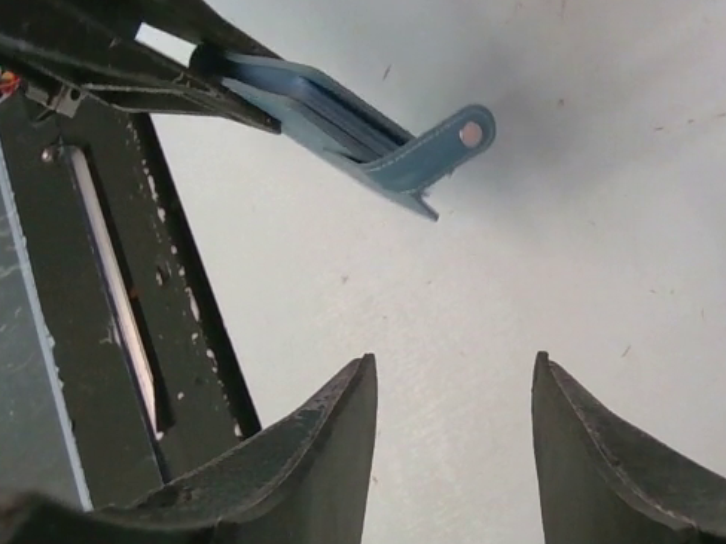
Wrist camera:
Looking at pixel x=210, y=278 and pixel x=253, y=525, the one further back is pixel x=210, y=278.
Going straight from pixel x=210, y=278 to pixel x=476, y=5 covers 0.243m.
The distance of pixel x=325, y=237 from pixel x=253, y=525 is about 0.346m.
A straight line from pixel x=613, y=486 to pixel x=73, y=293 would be 0.474m long.
